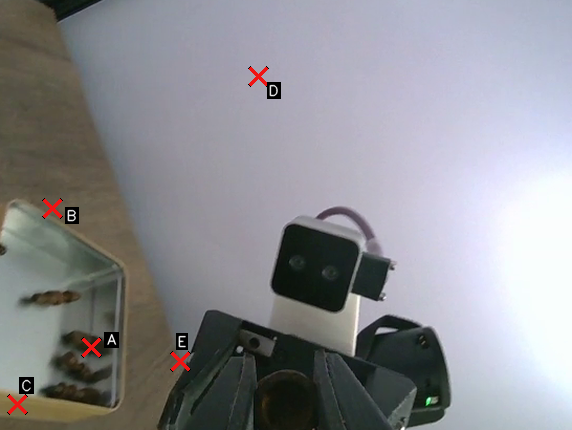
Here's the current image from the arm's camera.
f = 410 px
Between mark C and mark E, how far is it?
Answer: Roughly 14.4 in.
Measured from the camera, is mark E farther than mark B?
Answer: yes
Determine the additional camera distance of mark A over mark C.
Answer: It's 5.3 in deeper.
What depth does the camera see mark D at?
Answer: Maybe 27.3 in.
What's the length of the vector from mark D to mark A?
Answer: Roughly 19.0 in in a straight line.
